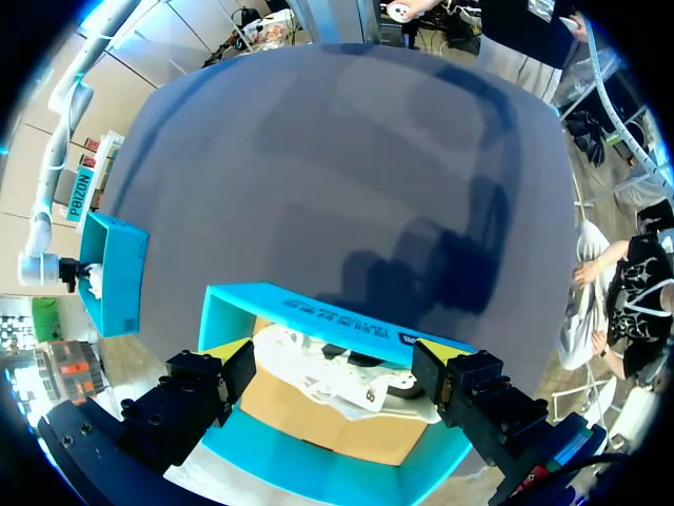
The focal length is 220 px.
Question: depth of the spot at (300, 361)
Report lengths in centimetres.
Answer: 26.6 cm

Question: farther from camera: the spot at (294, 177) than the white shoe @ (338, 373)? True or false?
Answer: true

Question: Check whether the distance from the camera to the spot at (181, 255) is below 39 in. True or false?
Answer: true

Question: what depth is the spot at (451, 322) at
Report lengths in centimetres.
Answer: 30.9 cm

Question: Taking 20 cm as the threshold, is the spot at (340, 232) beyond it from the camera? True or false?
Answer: true

